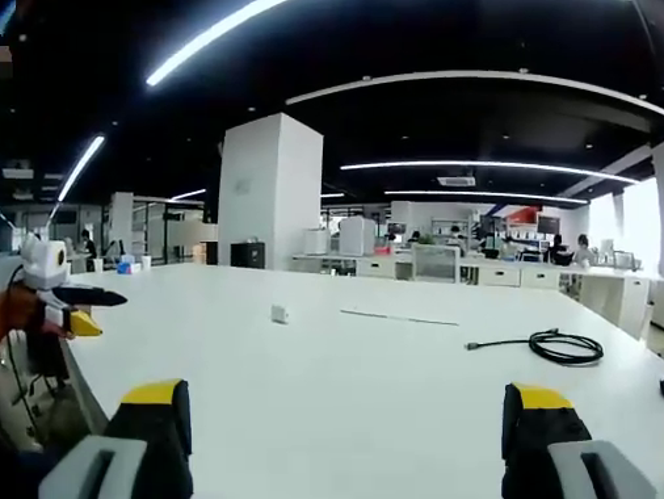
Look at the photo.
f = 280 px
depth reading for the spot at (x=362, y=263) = 2.7 metres
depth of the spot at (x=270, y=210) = 3.2 metres
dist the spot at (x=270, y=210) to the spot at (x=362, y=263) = 1.3 metres
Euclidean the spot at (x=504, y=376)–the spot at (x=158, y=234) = 7.8 metres
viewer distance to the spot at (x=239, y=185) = 3.4 metres
